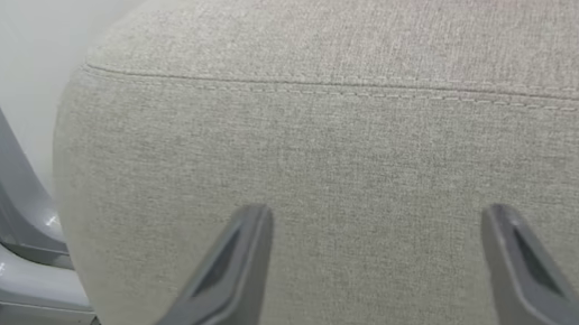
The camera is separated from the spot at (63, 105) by 13.5 inches.
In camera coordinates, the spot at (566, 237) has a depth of 8.1 inches.
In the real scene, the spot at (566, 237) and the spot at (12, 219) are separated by 22.7 inches, point to point.
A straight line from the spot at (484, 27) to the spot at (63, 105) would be 9.5 inches long.
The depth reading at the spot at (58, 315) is 25.0 inches.
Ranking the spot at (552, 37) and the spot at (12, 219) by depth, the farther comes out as the spot at (12, 219).
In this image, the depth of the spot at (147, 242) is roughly 12.3 inches.
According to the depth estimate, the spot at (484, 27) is 9.4 inches from the camera.
